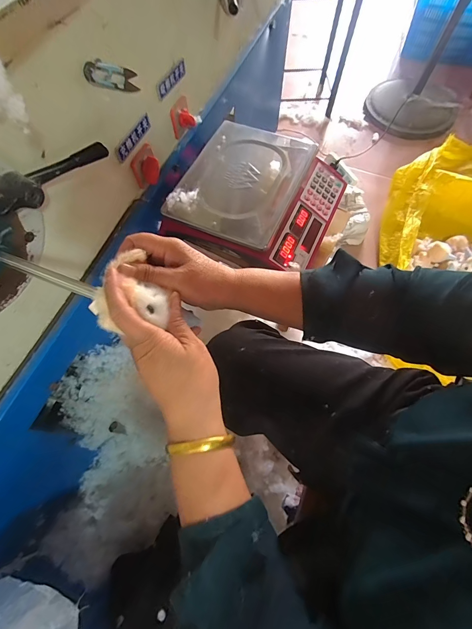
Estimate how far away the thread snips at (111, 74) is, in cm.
44.6
